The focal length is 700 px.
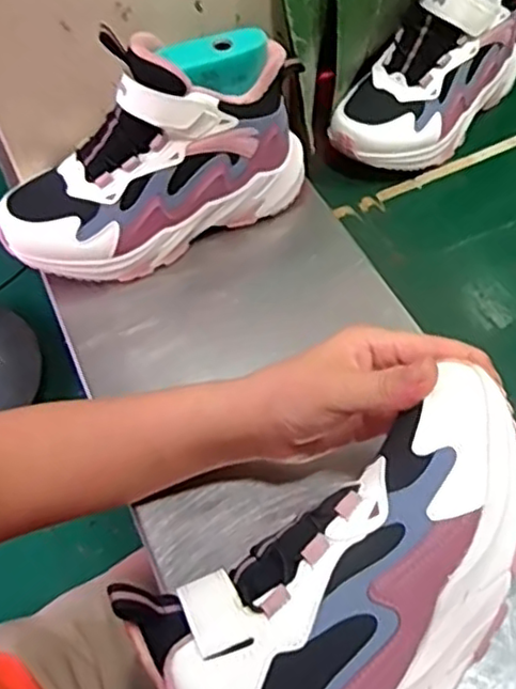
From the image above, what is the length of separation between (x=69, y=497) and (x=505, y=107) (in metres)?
0.556

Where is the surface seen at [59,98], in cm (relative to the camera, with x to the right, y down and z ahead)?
(-14.5, -17.9, 51.3)

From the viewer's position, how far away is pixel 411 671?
296 mm

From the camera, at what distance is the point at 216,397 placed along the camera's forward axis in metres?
0.388

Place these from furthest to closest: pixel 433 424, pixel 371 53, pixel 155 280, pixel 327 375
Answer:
pixel 371 53 → pixel 155 280 → pixel 327 375 → pixel 433 424

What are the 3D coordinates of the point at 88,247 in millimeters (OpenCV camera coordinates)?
(-125, -72, 522)

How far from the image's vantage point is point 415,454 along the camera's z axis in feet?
1.043

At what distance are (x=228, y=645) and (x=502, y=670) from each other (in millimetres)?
179

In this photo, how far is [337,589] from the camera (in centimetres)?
29.5

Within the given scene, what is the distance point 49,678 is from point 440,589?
0.378 m

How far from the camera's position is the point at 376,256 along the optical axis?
0.594 meters

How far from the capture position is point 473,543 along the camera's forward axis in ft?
0.993

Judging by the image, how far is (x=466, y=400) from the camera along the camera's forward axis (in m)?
0.329

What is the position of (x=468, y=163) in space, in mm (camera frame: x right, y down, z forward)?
(199, -171, 650)

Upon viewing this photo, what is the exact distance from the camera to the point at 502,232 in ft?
1.974

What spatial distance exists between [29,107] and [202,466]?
29.3cm

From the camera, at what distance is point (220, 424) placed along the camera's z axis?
1.268 ft

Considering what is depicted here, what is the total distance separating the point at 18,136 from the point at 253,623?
0.392 m

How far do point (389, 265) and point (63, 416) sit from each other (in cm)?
30.2

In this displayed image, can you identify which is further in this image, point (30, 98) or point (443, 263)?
point (443, 263)

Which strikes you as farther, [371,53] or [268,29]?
[371,53]

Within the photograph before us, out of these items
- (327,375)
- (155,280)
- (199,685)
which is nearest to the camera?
(199,685)
